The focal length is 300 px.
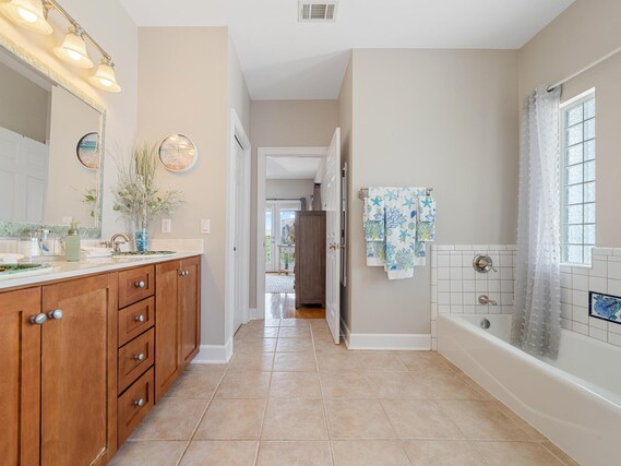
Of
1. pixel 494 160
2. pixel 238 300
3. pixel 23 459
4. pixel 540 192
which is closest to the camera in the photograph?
pixel 23 459

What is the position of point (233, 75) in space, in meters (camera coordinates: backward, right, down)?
(-2.51, -0.67, -1.35)

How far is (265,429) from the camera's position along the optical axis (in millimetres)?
1472

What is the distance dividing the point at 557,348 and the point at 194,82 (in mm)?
3301

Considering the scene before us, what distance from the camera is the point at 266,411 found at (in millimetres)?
1614

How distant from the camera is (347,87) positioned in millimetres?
2856

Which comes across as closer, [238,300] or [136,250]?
[136,250]

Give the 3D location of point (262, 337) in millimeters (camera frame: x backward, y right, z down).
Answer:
(-2808, -465, 1002)

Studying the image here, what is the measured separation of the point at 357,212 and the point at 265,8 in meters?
1.69

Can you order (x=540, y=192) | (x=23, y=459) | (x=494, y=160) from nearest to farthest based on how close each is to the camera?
1. (x=23, y=459)
2. (x=540, y=192)
3. (x=494, y=160)

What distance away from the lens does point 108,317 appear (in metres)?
1.11

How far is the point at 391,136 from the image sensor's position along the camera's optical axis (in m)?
2.58

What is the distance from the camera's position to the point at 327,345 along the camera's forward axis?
2632 millimetres

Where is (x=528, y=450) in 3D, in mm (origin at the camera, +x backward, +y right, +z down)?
(-1397, 995, 994)

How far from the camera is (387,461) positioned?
4.25ft

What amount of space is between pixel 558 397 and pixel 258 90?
3.49 metres

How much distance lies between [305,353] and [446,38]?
2.87m

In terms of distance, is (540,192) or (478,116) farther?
(478,116)

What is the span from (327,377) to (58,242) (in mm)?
1800

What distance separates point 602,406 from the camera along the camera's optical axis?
1.25 metres

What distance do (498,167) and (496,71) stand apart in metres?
0.84

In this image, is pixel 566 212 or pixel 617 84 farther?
pixel 566 212

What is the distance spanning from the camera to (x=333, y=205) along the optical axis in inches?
112
